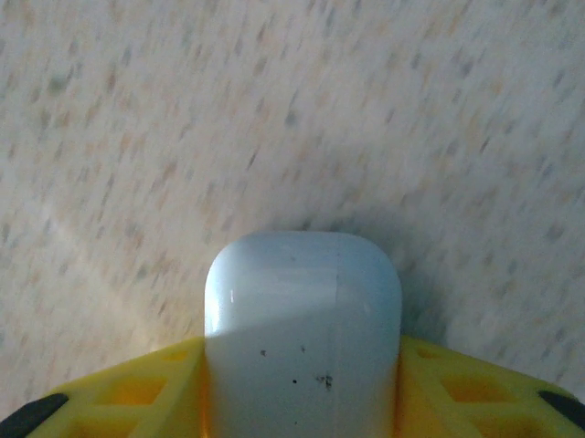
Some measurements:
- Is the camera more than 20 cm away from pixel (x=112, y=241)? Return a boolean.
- false
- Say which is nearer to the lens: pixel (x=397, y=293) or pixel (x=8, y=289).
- pixel (x=397, y=293)
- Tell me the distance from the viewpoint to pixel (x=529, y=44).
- 8.6 cm
